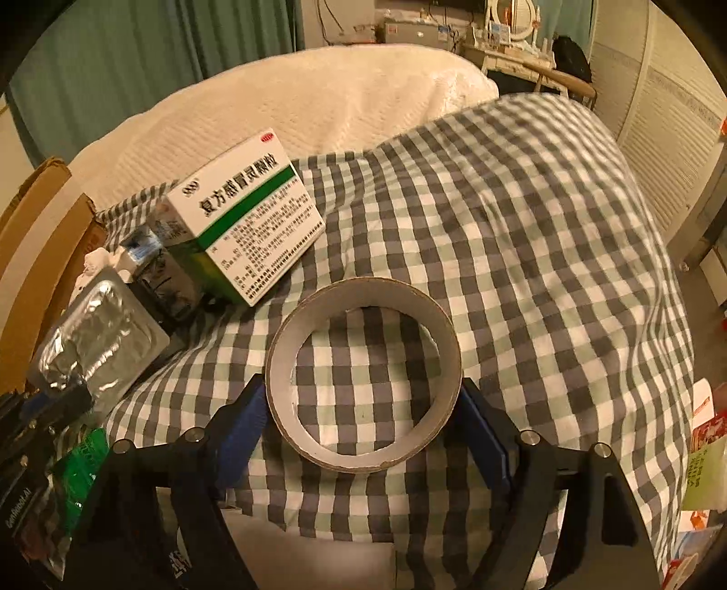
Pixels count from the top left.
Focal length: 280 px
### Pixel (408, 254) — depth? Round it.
16 cm.

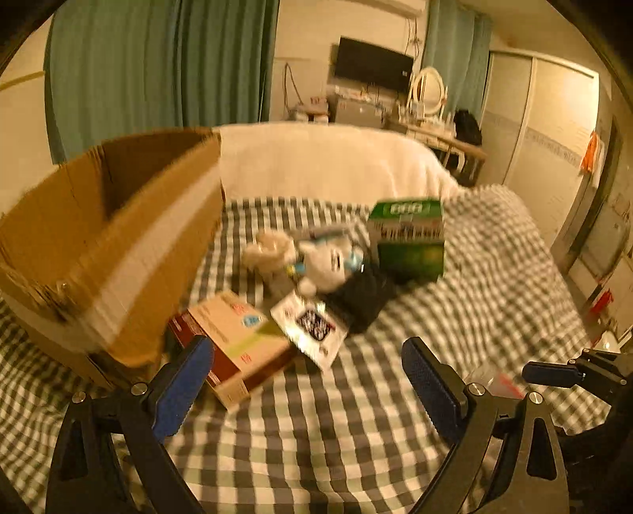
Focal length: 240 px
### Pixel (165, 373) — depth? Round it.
7 cm.

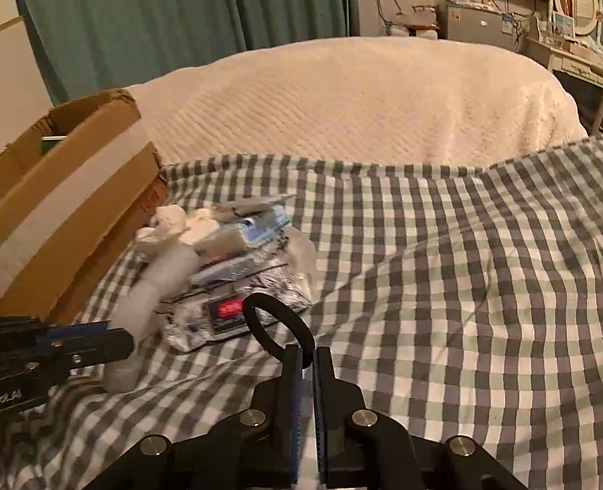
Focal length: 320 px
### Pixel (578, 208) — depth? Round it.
18 cm.

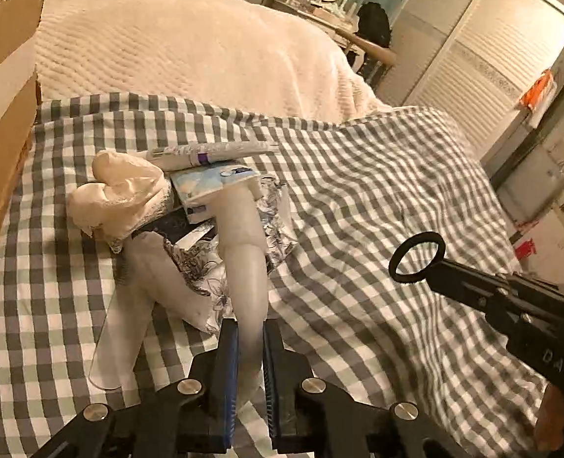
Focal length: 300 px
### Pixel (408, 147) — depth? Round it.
37 cm.

